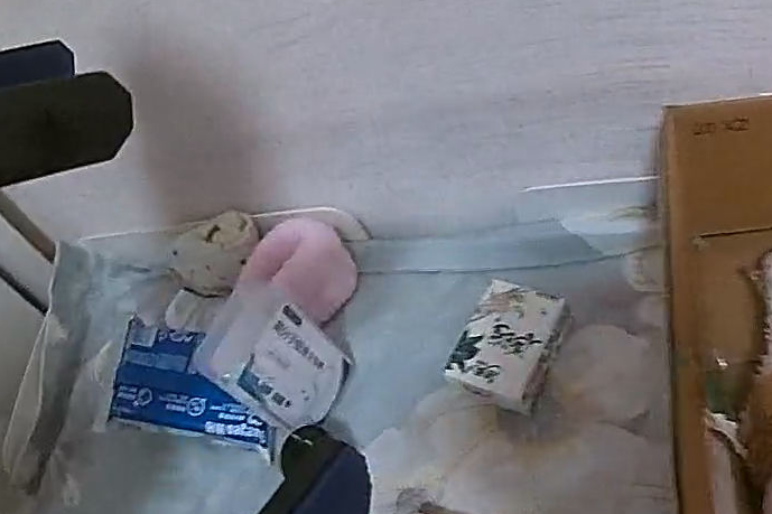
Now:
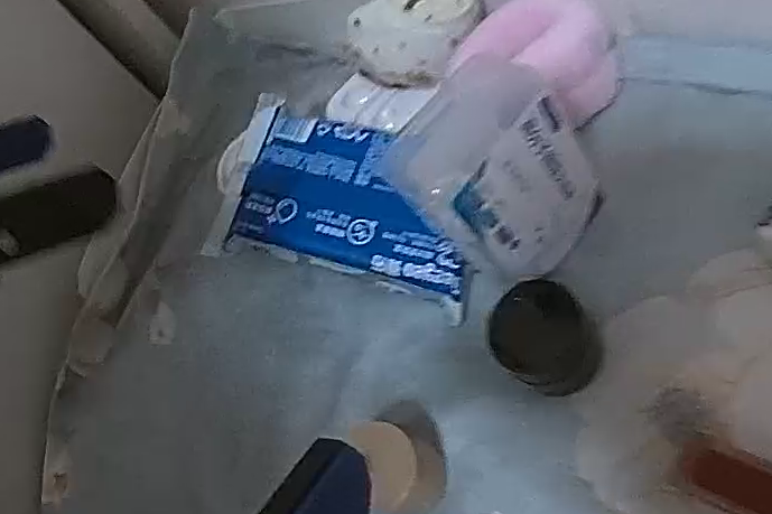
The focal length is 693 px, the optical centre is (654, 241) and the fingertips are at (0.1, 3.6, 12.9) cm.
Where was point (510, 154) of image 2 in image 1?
[271, 346]
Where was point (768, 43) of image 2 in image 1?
[452, 231]
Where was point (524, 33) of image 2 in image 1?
[280, 254]
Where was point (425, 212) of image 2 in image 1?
[229, 389]
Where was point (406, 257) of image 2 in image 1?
[227, 421]
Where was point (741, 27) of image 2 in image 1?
[431, 224]
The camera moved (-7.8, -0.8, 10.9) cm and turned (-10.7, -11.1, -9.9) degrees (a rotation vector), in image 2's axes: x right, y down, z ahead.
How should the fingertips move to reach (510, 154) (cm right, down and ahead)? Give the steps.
Match in image 1: (271, 346)
Lens distortion: too large to triangulate
Depth ≈ 21.0 cm
Right of the camera = (x − centre x) × depth / focal length = (510 − 654) × 21.0 / 693 = -4.4 cm
Down from the camera = (y − centre y) × depth / focal length = (154 − 241) × 21.0 / 693 = -2.6 cm
From the fingertips = (right, down, depth) − fingertips = (-4.4, -2.6, 21.0) − (0.1, 3.6, 12.9) = (-4.5, -6.2, 8.1) cm
Is that point where the fingertips would close? no
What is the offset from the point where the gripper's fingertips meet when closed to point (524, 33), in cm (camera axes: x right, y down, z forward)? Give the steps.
Match in image 1: (280, 254)
Lens distortion: too large to triangulate
Depth ≈ 26.2 cm
Right of the camera ≈ -5.1 cm
Down from the camera ≈ -8.2 cm
From the fingertips = (right, down, depth) − fingertips = (-5.1, -8.2, 26.2) − (0.1, 3.6, 12.9) = (-5.2, -11.8, 13.3) cm
Is that point where the fingertips would close? no
